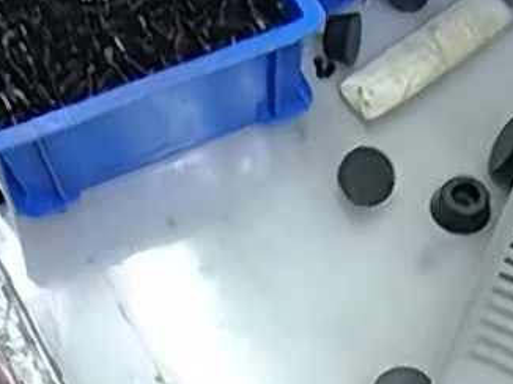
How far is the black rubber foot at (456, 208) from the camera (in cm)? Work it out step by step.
Endpoints: (429, 205), (490, 205)
Physical size ≈ 2.6 cm
Size in the image = 490 − 429 = 61 px
Focal length ≈ 880 px
Depth = focal length × physical size / size in the image = 880 × 2.6 / 61 = 37.5 cm
